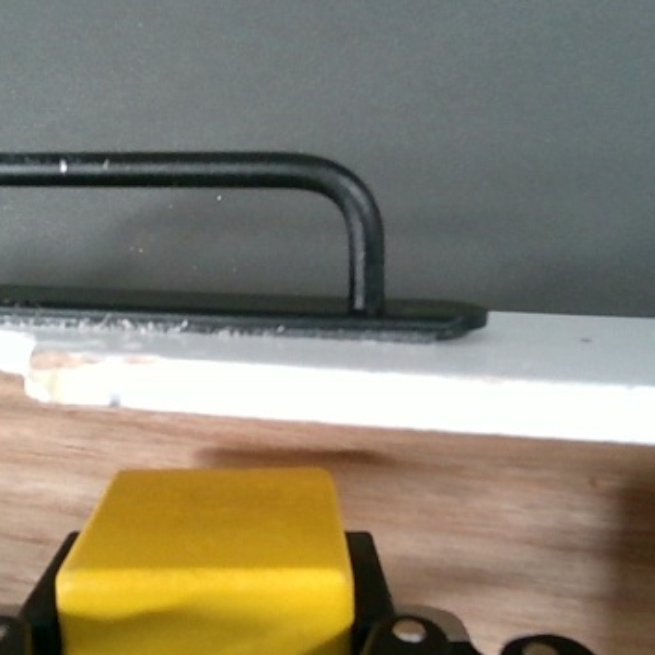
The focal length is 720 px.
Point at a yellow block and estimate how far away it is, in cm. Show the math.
Position in the image: (206, 583)
Edges: (62, 618), (351, 618)
Size in the image = 351 − 62 = 289 px
Physical size ≈ 4.6 cm
Distance = focal length × physical size ÷ size in the image = 720 × 4.6 ÷ 289 = 11.5 cm
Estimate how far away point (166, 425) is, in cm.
17.9
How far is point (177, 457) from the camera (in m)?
0.180
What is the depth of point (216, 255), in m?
0.289
